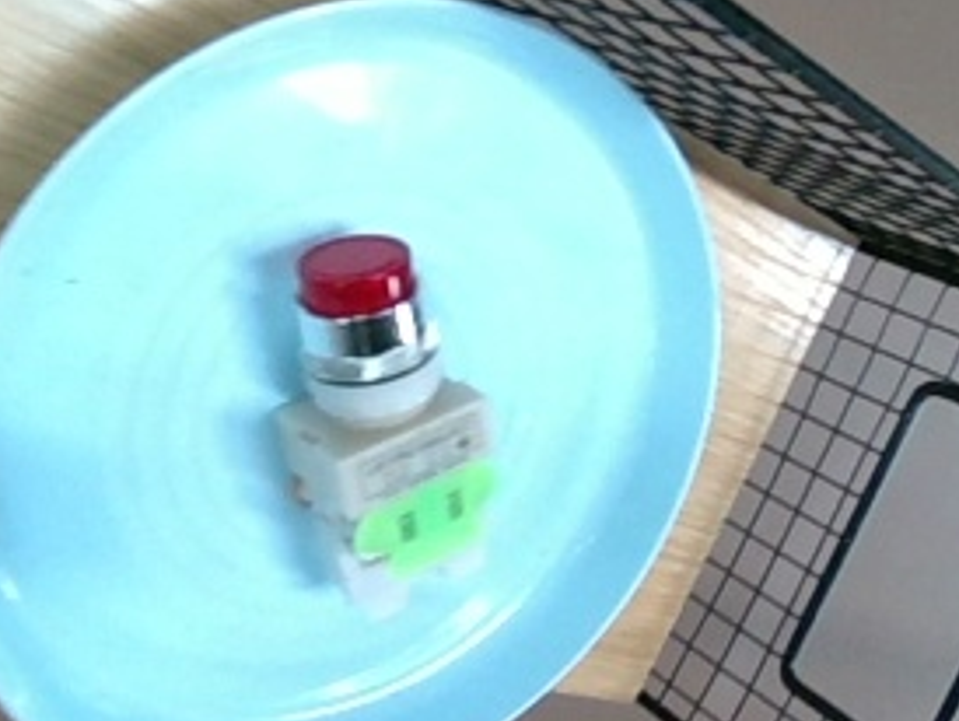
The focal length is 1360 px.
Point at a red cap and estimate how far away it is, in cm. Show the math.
Location: (355, 274)
Opposite edges: (299, 276), (414, 276)
Apparent span = 414 - 299 = 115 px
Physical span ≈ 2.3 cm
Depth = focal length * physical span / apparent span = 1360 * 2.3 / 115 = 27.2 cm
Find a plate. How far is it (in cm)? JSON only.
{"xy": [152, 614], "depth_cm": 29.1}
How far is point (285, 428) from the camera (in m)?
0.289
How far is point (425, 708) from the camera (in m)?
0.338
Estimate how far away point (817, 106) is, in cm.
24.0
